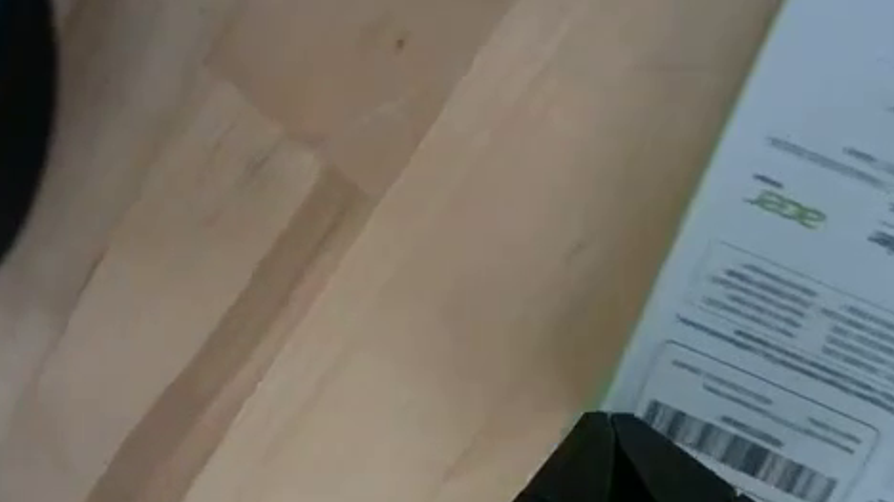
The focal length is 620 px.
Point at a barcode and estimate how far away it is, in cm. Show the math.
Location: (749, 459)
Edge pixels: (645, 411), (831, 495)
Size in the image = √((831 - 645)² + (495 - 411)²) = 204 px
Physical size ≈ 3.5 cm
Distance from the camera = focal length · physical size / size in the image = 620 · 3.5 / 204 = 10.6 cm
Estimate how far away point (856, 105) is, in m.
0.096
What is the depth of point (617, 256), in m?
0.120
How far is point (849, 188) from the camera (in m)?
0.099
